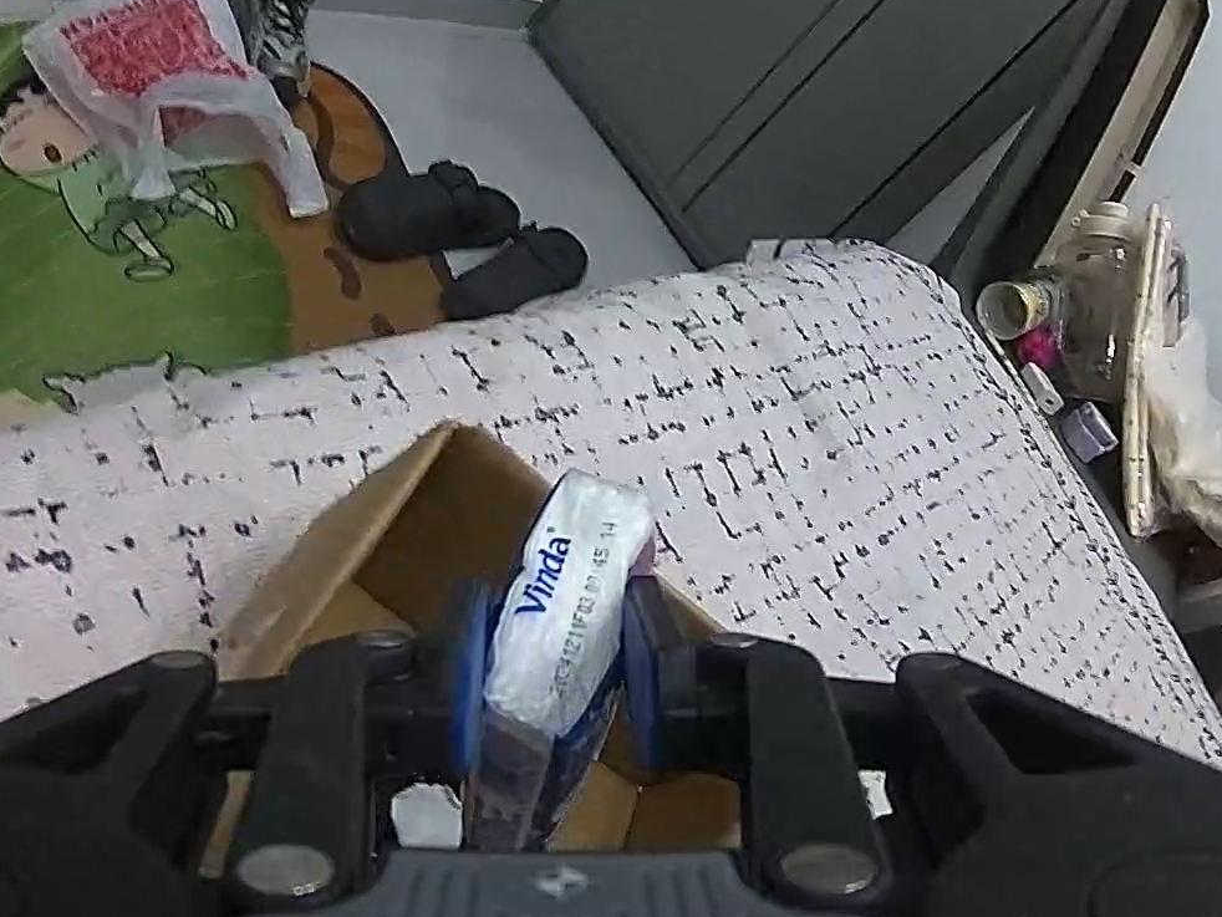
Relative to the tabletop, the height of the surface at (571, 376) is 0 mm.
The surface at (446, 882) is 202 mm above the tabletop.
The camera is 264 mm above the tabletop.
